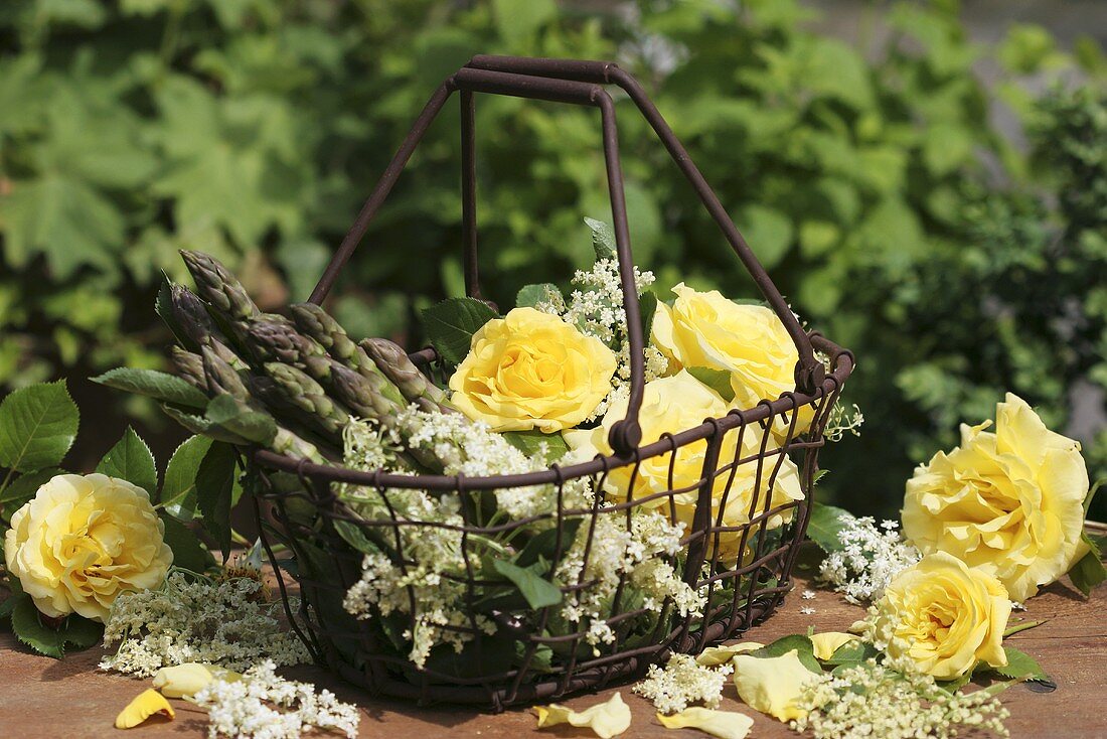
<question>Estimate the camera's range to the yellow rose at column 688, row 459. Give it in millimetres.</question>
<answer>The camera sees the yellow rose at column 688, row 459 at a depth of 776 mm.</answer>
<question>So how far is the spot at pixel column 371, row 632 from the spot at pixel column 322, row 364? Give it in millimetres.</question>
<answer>The spot at pixel column 371, row 632 and the spot at pixel column 322, row 364 sit about 115 mm from each other.</answer>
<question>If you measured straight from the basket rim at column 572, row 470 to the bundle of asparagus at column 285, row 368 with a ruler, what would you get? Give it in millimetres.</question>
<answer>From the basket rim at column 572, row 470 to the bundle of asparagus at column 285, row 368 it is 128 mm.</answer>
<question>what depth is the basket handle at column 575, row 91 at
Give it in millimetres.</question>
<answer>Seen from the camera, the basket handle at column 575, row 91 lies at a depth of 779 mm.</answer>
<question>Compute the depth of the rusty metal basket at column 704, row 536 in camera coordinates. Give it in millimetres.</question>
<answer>The depth of the rusty metal basket at column 704, row 536 is 777 mm.</answer>
